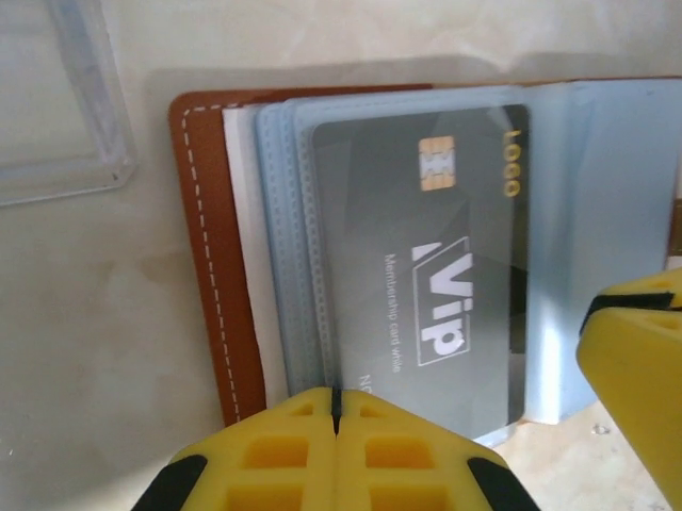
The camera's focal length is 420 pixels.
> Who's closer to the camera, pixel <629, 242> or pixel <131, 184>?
Pixel <131, 184>.
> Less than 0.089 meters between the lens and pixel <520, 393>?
No.
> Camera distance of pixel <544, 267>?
0.108 meters.
